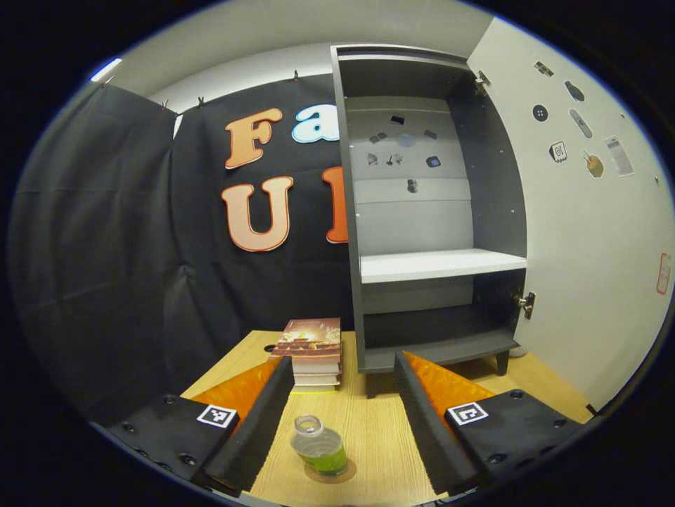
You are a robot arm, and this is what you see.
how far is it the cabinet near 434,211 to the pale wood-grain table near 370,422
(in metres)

0.634 meters

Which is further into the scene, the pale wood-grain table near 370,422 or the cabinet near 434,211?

the cabinet

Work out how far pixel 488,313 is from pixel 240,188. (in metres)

0.953 meters

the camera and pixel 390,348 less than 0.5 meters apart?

yes

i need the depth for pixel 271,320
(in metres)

0.897 meters

